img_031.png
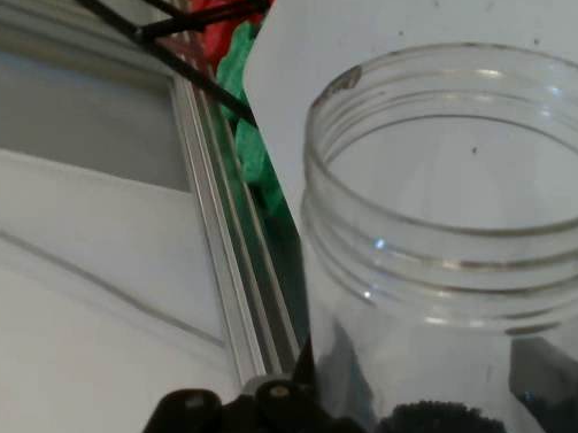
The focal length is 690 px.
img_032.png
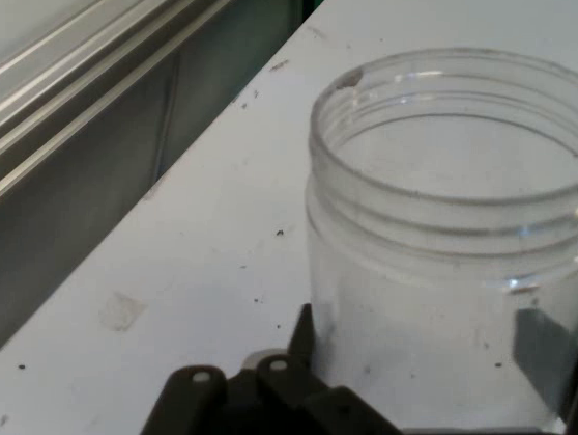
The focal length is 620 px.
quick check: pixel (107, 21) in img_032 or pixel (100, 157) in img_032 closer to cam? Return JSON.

{"estimate": "pixel (107, 21) in img_032"}

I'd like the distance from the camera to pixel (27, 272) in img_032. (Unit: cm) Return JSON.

{"estimate_cm": 61.8}

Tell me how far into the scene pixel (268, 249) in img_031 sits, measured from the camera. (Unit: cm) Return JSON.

{"estimate_cm": 82.0}

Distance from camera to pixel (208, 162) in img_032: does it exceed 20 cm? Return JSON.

{"estimate": true}

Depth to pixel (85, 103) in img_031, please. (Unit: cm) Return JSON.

{"estimate_cm": 101.4}

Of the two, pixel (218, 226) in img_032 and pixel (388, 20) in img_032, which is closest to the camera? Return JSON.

{"estimate": "pixel (218, 226) in img_032"}

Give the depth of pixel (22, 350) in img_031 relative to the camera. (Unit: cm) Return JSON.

{"estimate_cm": 66.3}

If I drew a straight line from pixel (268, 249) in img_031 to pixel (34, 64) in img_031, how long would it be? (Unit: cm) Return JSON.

{"estimate_cm": 47.3}

